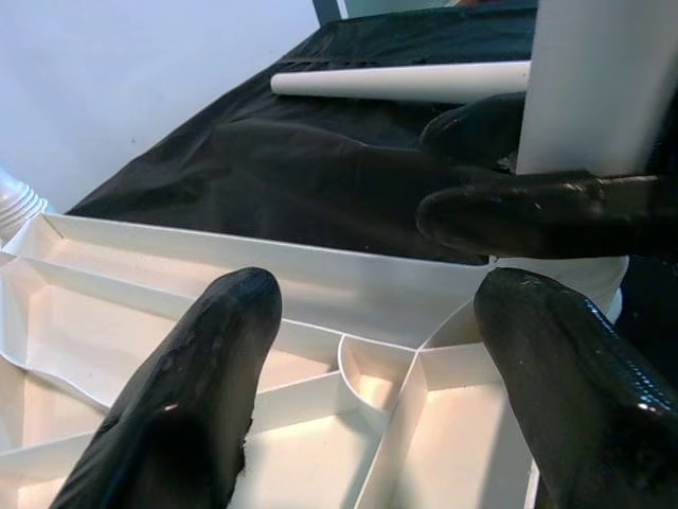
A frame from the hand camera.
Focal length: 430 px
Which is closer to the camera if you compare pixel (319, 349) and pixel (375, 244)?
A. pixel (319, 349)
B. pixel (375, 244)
A
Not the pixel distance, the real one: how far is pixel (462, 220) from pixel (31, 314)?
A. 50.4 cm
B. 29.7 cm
B
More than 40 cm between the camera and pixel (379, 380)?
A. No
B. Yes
A
